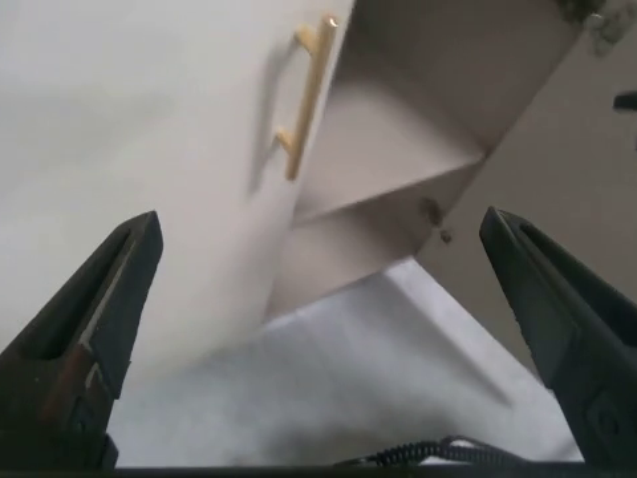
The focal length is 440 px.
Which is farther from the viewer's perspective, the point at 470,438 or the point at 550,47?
the point at 470,438

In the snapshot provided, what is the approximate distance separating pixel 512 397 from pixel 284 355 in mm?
507

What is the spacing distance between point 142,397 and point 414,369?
1.832ft

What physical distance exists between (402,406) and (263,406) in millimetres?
286

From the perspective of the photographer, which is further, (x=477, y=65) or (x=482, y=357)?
(x=482, y=357)

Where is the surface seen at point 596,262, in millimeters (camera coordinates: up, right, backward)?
(-34, 400, -642)

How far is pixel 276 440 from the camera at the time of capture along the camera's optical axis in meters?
0.783

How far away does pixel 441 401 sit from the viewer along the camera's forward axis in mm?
909

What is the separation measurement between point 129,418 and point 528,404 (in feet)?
2.684

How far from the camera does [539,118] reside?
0.647 metres

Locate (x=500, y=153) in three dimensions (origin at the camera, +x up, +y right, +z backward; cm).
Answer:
(13.9, 29.5, -71.9)

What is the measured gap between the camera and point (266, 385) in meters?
0.839

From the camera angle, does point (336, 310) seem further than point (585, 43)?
Yes

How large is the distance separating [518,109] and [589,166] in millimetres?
136

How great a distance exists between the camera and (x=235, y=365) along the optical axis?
0.846 metres

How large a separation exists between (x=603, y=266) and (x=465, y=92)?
344 mm

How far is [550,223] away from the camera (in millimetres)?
677

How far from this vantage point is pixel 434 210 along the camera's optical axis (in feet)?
2.833

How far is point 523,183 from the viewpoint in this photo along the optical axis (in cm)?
69.3

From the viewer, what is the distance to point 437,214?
2.830 feet

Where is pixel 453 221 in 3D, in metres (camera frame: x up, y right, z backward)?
(0.034, 0.253, -0.833)
